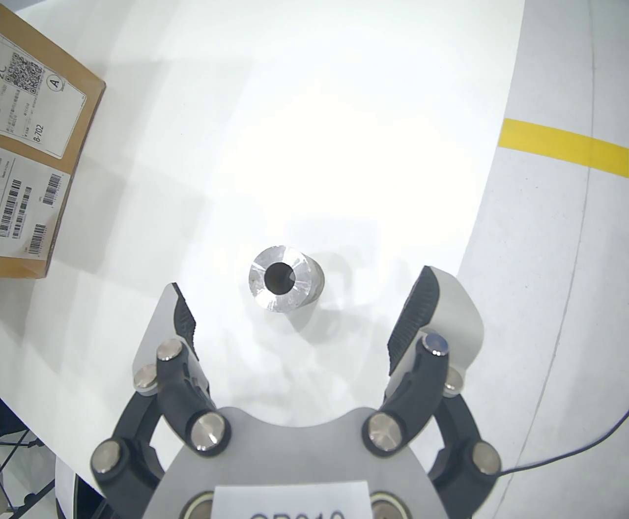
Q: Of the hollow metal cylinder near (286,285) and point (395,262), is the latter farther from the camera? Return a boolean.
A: true
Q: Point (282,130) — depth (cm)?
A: 18.9 centimetres
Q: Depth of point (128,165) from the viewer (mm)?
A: 227 millimetres
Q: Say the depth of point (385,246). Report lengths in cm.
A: 16.4 centimetres
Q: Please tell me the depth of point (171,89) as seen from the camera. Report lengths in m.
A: 0.221 metres
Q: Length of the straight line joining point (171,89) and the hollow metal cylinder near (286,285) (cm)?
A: 23.4 centimetres
